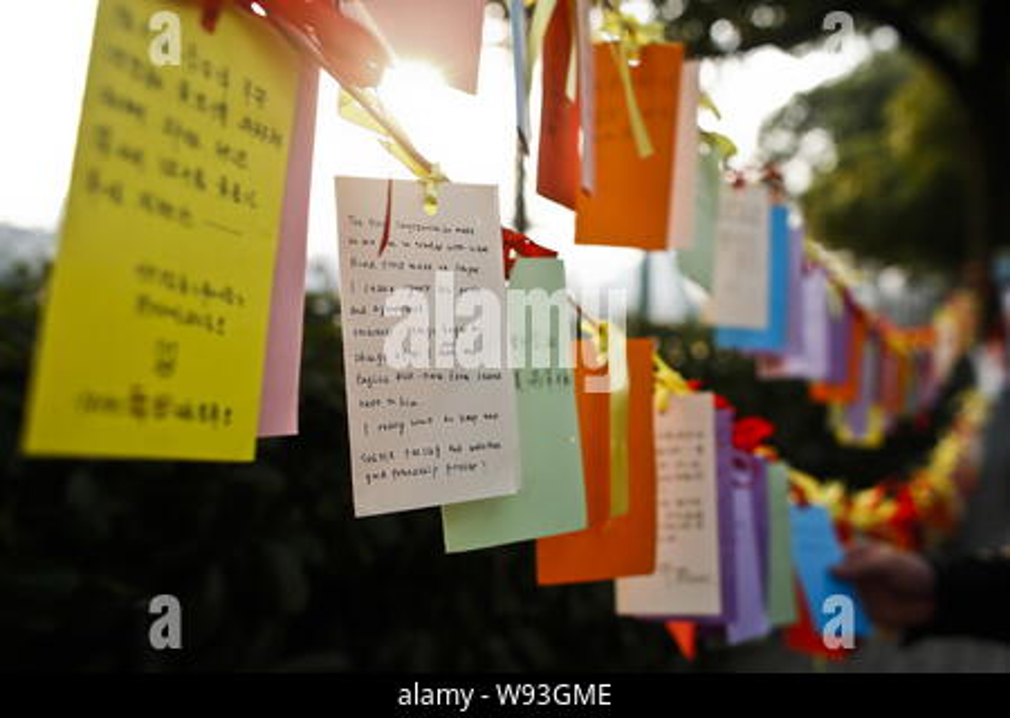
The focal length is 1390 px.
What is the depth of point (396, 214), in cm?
60.4
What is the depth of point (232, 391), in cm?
52.8
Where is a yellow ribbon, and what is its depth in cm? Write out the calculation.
Position in the image: (618, 409)
Opposite edges: (609, 324), (622, 514)
Apparent size = √((622 - 609)² + (514 - 324)²) = 190 px
True size ≈ 10.0 cm
Distance = focal length · true size / apparent size = 1390 · 10.0 / 190 = 73.2 cm
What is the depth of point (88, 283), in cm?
47.5
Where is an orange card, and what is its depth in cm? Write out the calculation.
Position in the image: (640, 517)
Opposite edges: (593, 580), (636, 339)
Apparent size = √((636 - 593)² + (580 - 339)²) = 245 px
True size ≈ 12.7 cm
Distance = focal length · true size / apparent size = 1390 · 12.7 / 245 = 72.1 cm
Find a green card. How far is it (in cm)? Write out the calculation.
Position in the image: (535, 422)
Opposite edges: (519, 539), (555, 261)
Apparent size = √((555 - 519)² + (539 - 261)²) = 280 px
True size ≈ 13.4 cm
Distance = focal length · true size / apparent size = 1390 · 13.4 / 280 = 66.5 cm
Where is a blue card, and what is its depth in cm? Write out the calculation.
Position in the image: (775, 297)
Opposite edges: (755, 351), (786, 207)
Apparent size = √((786 - 755)² + (351 - 207)²) = 147 px
True size ≈ 11.9 cm
Distance = focal length · true size / apparent size = 1390 · 11.9 / 147 = 112.5 cm
